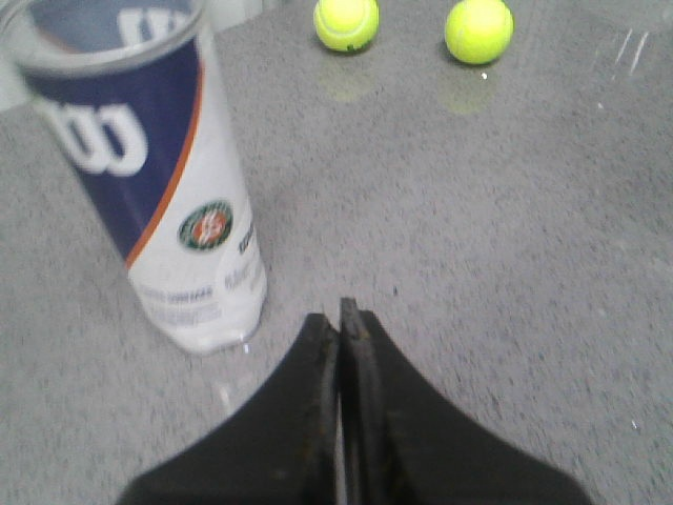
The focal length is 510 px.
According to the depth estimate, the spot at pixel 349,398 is 9.9 cm from the camera.
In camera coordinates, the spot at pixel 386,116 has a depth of 48.1 cm.
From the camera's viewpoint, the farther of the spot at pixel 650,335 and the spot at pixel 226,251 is the spot at pixel 650,335.
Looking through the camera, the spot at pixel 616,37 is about 57.5 cm away.
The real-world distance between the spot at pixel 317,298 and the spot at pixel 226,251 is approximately 10.8 cm.
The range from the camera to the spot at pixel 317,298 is 34.5 cm.
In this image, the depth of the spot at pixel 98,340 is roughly 32.6 cm.
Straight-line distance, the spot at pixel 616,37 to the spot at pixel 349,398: 61.6 cm.
